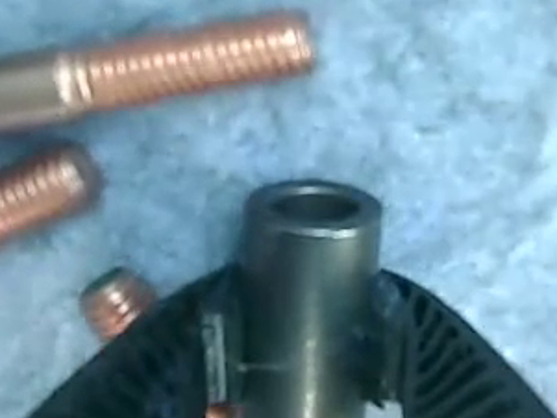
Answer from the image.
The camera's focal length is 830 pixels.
The picture puts the dark metal sleeve at <309, 252> at a depth of 10 cm.
In this image, the depth of the spot at <150, 280> is roughly 12 cm.
The spot at <321, 213> has a depth from the camera of 11 cm.
The distance between the camera and the spot at <30, 84> comes out to 10 cm.
From where the picture was taken, the spot at <334, 91> is about 11 cm away.
The spot at <522, 124> is at a depth of 11 cm.
The spot at <346, 267> sits 10 cm from the camera.
